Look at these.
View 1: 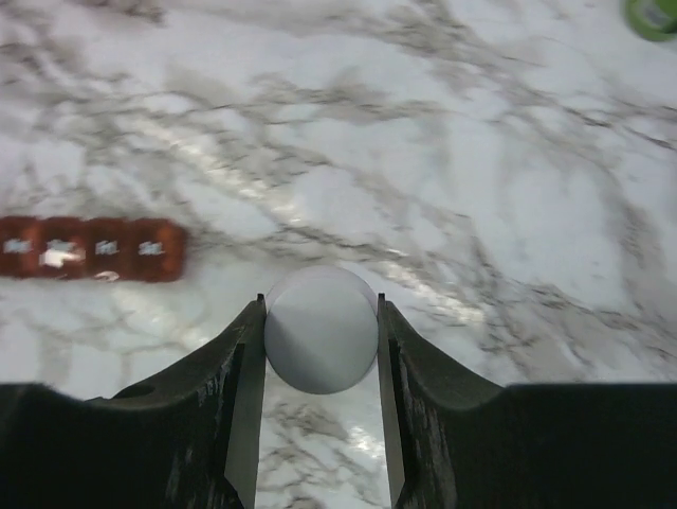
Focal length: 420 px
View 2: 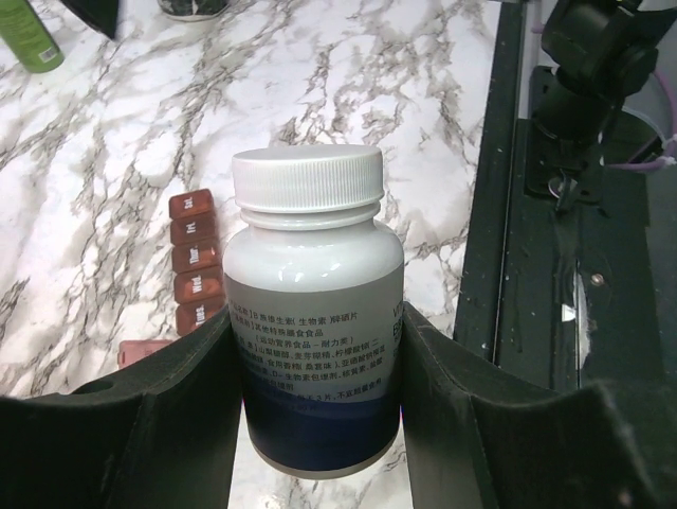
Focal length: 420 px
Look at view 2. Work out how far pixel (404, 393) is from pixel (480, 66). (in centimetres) The 3D distance between pixel (404, 393) and pixel (480, 66) comes to 49.7 cm.
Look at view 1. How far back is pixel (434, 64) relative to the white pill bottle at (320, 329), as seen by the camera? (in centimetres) The offset in depth of pixel (434, 64) relative to the white pill bottle at (320, 329) is 14.3 cm.
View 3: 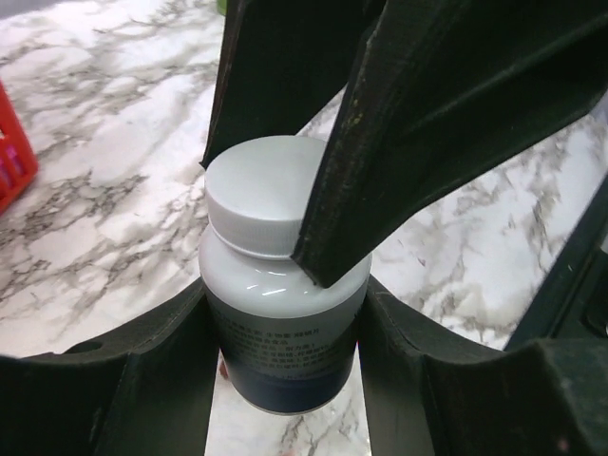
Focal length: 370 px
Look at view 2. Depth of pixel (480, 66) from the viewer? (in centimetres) The distance between the lens and pixel (480, 66) is 50.8 cm.
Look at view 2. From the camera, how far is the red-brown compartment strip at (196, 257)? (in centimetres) The distance between the lens and the red-brown compartment strip at (196, 257) is 35.2 cm.
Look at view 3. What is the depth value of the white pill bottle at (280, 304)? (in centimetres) The camera's distance to the white pill bottle at (280, 304) comes out to 8.9 cm.
